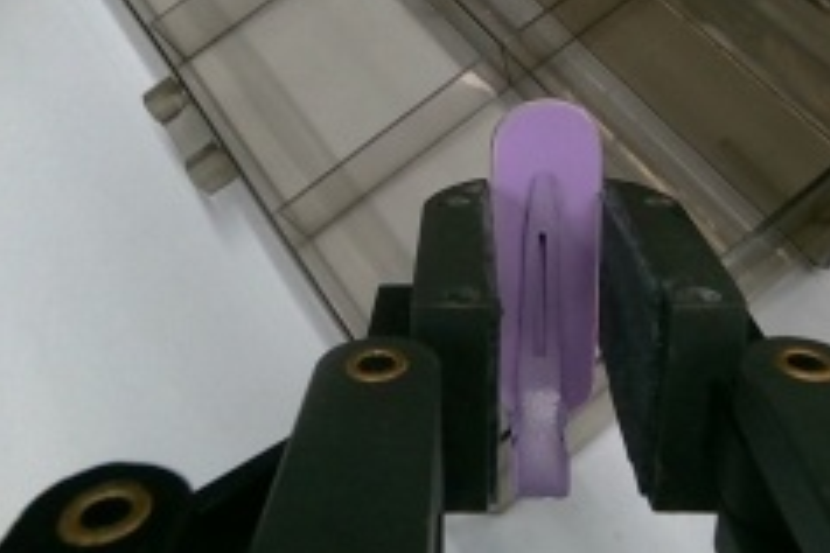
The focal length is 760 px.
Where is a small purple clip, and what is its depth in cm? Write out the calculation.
Location: (544, 145)
Edge pixels: (546, 103), (546, 495)
Size in pixels = 495 - 103 = 392 px
True size ≈ 4.7 cm
Depth = focal length * true size / size in pixels = 760 * 4.7 / 392 = 9.1 cm
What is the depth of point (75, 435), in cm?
17.4
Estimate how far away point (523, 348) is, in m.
0.09
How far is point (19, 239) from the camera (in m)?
0.20
